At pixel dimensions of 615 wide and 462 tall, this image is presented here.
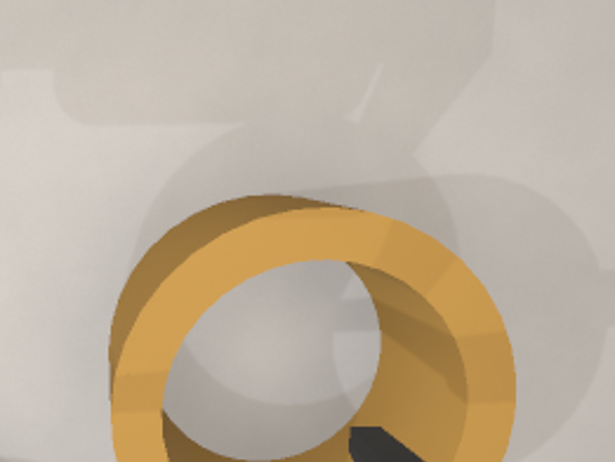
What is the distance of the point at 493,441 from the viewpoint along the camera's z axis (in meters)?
0.171

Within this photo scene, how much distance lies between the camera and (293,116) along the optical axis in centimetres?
19.3

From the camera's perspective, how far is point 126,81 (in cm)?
17.5

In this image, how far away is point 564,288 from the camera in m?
0.230

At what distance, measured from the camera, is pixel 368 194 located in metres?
0.204
